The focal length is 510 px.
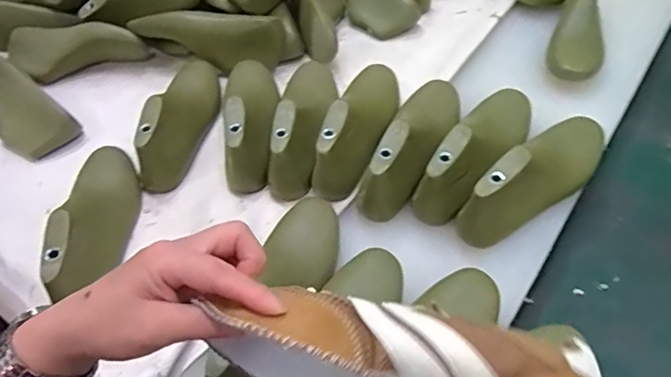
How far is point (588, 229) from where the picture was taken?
2.125 ft

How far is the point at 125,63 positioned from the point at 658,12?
3.006ft

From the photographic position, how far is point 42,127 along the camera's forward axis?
73.3 cm

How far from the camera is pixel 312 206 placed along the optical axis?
0.588 metres

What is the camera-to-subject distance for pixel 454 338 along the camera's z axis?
26.6cm

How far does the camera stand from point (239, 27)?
31.51 inches

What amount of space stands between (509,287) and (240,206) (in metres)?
0.334

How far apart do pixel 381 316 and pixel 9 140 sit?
0.698m

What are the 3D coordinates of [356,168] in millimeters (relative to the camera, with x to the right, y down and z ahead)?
(26, -25, 648)

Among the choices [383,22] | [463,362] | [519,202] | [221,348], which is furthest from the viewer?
[383,22]

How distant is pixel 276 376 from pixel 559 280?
41.2 cm

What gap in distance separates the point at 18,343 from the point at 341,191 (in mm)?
409

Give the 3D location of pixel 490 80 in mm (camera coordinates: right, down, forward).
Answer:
(230, -160, 768)

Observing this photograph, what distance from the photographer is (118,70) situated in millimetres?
856

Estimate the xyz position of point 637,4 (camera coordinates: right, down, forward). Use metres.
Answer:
(0.526, -0.319, 0.904)

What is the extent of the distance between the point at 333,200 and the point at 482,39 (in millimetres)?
419

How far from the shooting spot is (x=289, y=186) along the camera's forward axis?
63.2 cm

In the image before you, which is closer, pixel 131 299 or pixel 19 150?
pixel 131 299

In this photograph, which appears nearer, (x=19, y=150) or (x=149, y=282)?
(x=149, y=282)

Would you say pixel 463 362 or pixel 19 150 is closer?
pixel 463 362

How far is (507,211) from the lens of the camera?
1.875ft

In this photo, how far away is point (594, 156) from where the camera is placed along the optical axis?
2.102 feet

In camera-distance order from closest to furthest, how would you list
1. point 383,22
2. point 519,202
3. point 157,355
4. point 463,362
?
point 463,362 < point 157,355 < point 519,202 < point 383,22
